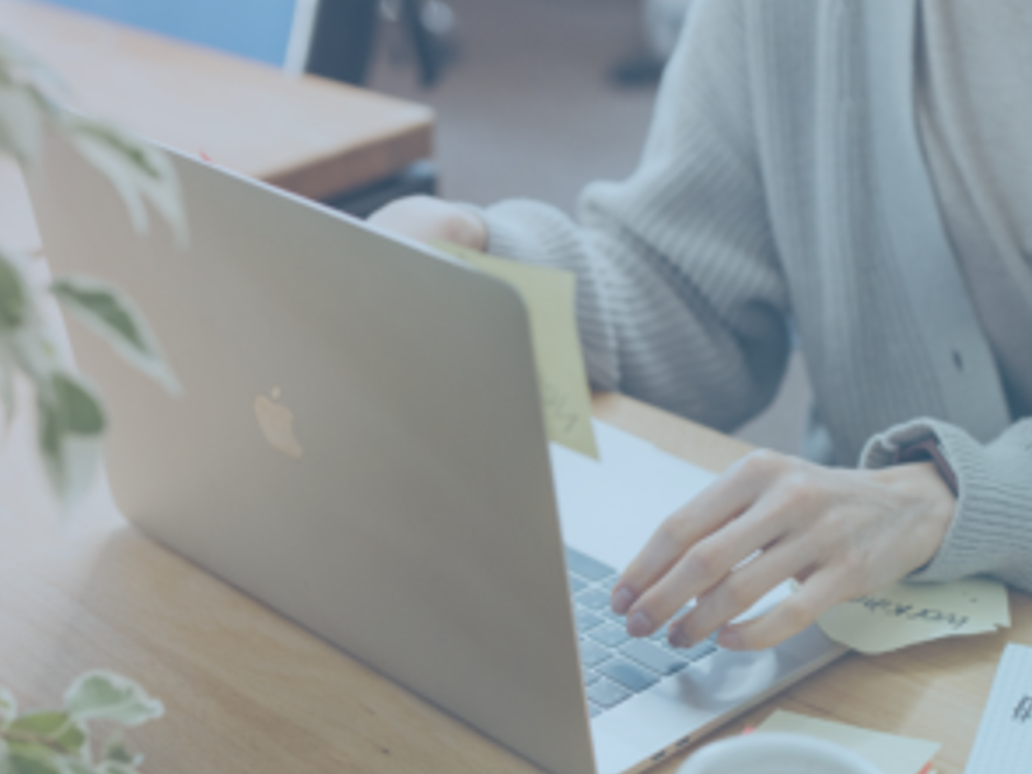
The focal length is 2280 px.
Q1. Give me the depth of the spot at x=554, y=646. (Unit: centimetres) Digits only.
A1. 90.3

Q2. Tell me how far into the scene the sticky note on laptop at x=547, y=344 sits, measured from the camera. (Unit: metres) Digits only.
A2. 1.067

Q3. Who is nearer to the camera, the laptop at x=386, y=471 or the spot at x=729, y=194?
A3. laptop at x=386, y=471

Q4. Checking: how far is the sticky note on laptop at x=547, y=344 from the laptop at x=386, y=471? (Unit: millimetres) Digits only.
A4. 165

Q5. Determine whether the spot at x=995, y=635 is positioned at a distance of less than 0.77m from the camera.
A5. nope

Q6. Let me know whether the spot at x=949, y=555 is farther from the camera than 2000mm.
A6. nope

